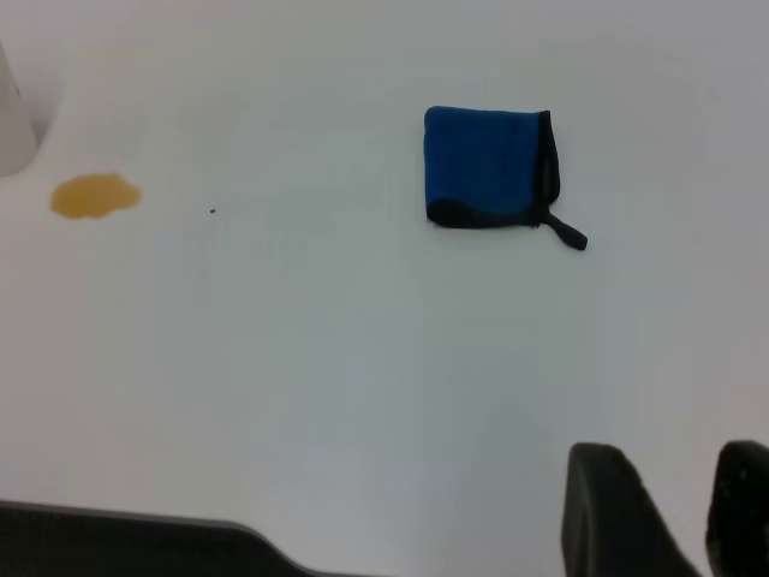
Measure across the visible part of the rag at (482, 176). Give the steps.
Actual size ≈ 11.0 cm
Opposite edges: (424, 174), (558, 180)
Size in the image = sqrt((558 - 424)^2 + (180 - 174)^2) = 134 px
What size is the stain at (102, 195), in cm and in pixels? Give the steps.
Actual size ≈ 7.1 cm
Opposite edges: (52, 195), (141, 195)
Size in the image = 141 - 52 = 89 px
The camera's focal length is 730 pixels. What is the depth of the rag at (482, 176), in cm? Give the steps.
Distance = focal length * actual size / size in the image = 730 * 11.0 / 134 = 59.9 cm
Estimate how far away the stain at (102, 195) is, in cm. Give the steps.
Distance = focal length * actual size / size in the image = 730 * 7.1 / 89 = 58.2 cm
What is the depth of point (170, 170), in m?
0.611
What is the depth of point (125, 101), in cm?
65.1
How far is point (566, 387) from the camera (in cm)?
51.2
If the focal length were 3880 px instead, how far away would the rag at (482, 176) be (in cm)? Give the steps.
Distance = focal length * actual size / size in the image = 3880 * 11.0 / 134 = 318.5 cm
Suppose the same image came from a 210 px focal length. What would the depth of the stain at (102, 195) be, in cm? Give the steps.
Distance = focal length * actual size / size in the image = 210 * 7.1 / 89 = 16.8 cm
